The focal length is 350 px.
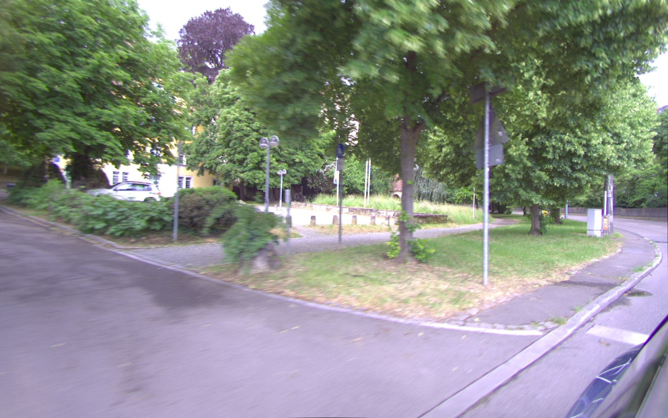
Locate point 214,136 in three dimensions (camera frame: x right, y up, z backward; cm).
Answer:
(-1390, 798, -4168)

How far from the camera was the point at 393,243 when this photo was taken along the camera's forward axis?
24.9ft

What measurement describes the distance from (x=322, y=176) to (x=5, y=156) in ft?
111

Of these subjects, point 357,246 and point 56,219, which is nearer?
point 357,246

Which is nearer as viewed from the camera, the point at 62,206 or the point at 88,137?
the point at 62,206

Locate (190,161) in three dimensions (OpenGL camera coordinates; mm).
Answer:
(-16192, 4891, -40160)

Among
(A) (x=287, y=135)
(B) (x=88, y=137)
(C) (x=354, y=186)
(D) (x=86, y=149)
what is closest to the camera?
(A) (x=287, y=135)

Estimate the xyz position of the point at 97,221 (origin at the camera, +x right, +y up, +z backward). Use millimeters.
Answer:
(-6830, -448, -10153)

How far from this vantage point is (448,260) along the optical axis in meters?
7.71

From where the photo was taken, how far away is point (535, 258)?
8.32m

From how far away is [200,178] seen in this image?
154ft

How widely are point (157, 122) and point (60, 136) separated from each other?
7.04m

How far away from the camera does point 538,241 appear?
1168cm

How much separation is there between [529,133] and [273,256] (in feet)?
37.7

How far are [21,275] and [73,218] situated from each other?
6.37 m

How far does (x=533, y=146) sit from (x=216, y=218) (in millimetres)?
11042

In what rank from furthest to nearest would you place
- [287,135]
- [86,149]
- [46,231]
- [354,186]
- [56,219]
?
[354,186] → [86,149] → [56,219] → [46,231] → [287,135]

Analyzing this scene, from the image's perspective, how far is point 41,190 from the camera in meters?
15.2

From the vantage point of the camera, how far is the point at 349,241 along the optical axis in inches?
461

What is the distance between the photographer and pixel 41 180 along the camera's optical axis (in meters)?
19.1

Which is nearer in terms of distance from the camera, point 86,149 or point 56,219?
point 56,219

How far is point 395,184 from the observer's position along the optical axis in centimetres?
5387

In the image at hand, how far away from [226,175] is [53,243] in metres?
30.4
